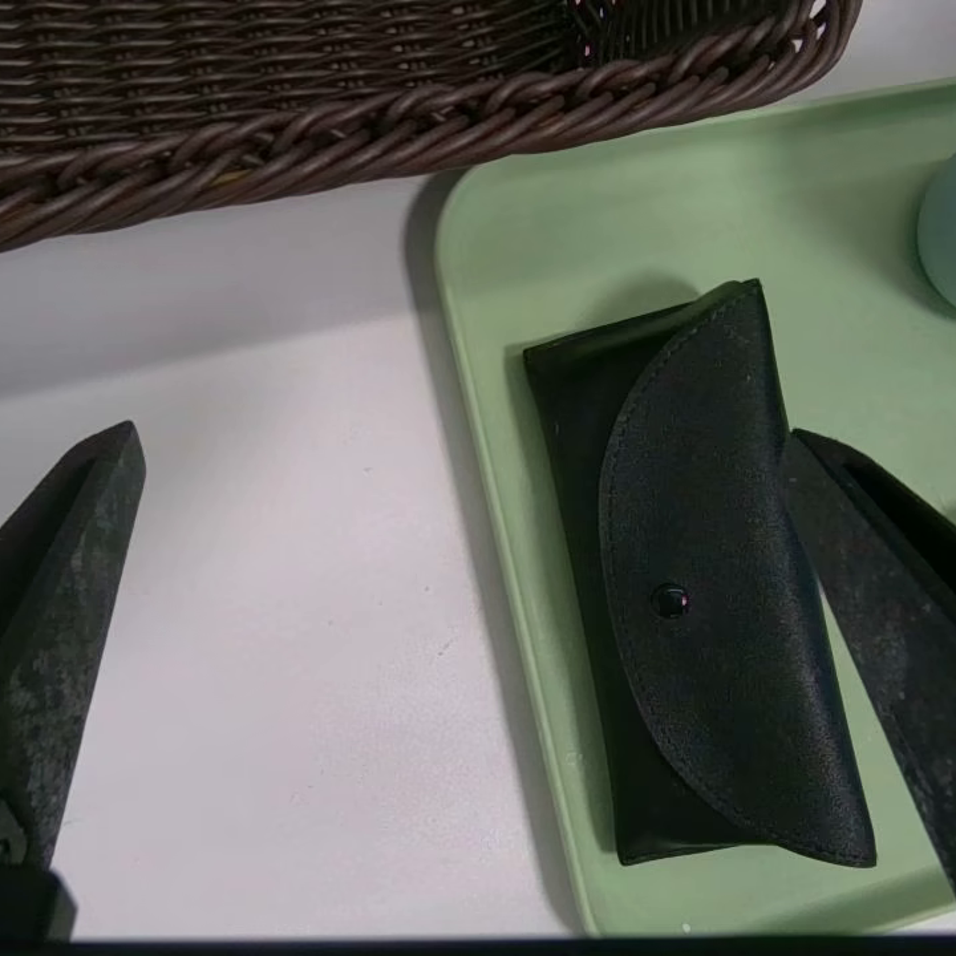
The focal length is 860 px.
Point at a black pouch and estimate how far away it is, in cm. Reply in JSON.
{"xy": [733, 772], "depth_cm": 24.2}
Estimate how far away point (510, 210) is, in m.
0.280
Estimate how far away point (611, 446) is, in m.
0.248
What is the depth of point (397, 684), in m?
0.267
